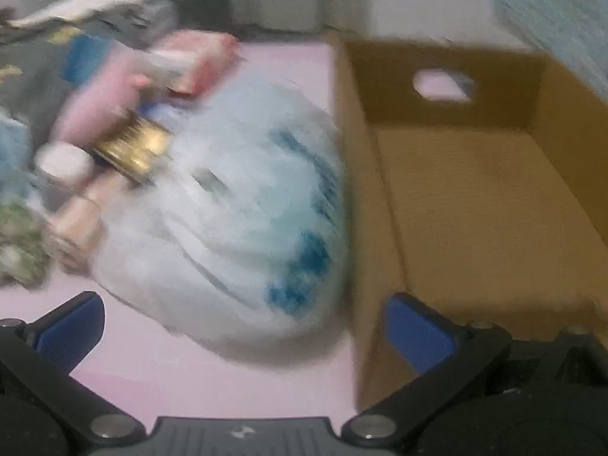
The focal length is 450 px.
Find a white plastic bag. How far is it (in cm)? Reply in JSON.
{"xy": [235, 247], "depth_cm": 26.6}
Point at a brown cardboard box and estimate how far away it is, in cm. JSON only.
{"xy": [517, 207], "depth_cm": 38.0}
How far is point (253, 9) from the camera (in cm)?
244.4
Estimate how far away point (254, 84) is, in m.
0.389
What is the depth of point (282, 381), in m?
0.276
